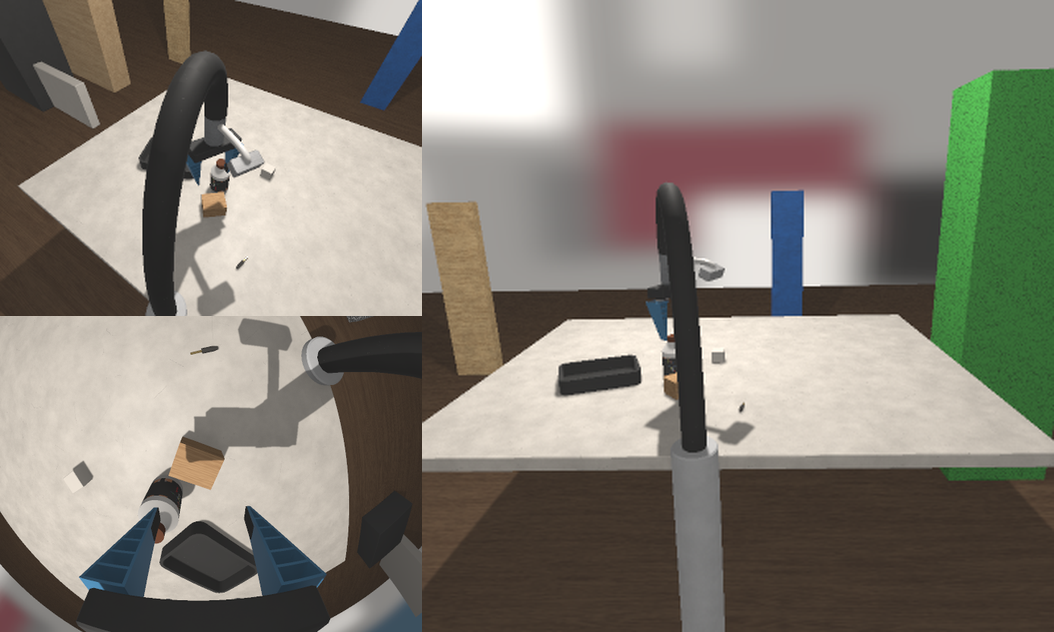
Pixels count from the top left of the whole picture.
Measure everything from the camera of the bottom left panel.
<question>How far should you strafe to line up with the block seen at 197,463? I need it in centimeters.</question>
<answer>Left 0.7 centimetres</answer>
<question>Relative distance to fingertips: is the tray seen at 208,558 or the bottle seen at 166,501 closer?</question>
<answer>The bottle</answer>
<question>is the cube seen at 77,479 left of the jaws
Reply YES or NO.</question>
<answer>YES</answer>
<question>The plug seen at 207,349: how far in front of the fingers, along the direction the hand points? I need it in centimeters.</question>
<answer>~14.8 centimetres</answer>
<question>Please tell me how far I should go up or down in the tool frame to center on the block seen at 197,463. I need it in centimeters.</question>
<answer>Up 0.9 centimetres</answer>
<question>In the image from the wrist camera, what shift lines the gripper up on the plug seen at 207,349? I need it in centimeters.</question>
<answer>Right 0.8 centimetres; up 17.9 centimetres</answer>
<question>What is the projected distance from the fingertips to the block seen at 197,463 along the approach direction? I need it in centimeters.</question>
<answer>~10.8 centimetres</answer>
